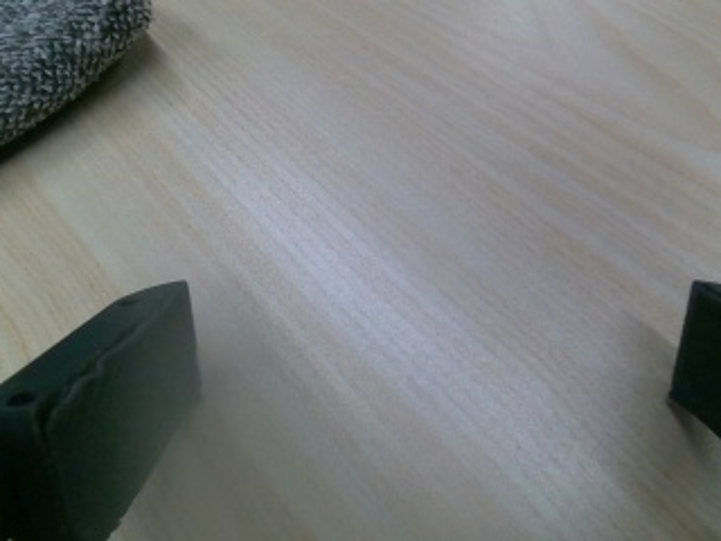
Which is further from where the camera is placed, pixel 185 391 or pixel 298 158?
pixel 298 158

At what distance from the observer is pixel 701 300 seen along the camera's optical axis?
7.5 cm

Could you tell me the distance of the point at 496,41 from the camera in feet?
0.456

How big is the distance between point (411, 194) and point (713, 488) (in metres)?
0.085

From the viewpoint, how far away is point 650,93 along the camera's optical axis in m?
0.127

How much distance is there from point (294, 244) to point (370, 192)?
0.022 m

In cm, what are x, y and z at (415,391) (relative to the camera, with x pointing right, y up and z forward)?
(1.1, -2.4, 9.8)

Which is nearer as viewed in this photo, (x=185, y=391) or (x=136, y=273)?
(x=185, y=391)

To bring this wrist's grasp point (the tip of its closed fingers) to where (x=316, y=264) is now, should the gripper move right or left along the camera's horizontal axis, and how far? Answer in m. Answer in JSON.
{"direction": "left", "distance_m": 0.026}

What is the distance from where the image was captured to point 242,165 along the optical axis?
0.125m

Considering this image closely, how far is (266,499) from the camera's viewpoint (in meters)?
0.092

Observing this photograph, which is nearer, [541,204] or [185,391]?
[185,391]

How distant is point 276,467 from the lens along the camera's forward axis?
0.094 m

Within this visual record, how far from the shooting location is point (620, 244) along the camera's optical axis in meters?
0.108

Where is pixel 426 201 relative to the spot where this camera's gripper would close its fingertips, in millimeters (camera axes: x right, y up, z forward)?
(0, 23, 5)

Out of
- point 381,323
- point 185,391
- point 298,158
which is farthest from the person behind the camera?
point 298,158

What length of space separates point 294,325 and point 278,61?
0.079 m

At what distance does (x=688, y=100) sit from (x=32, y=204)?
0.170 m

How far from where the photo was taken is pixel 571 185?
11.6 centimetres

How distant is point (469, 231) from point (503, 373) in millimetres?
34

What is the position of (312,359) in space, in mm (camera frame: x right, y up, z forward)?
(-10, -18, 102)

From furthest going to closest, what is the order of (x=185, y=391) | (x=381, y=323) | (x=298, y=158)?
(x=298, y=158)
(x=381, y=323)
(x=185, y=391)

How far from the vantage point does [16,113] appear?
12.0 centimetres

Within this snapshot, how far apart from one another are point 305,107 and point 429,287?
0.062 meters

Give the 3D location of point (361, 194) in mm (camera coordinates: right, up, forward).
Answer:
(0, 18, 119)

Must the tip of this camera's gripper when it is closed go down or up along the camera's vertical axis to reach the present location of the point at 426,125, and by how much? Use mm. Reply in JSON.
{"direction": "up", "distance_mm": 44}

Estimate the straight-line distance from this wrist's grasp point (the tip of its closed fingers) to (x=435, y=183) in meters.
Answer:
0.029
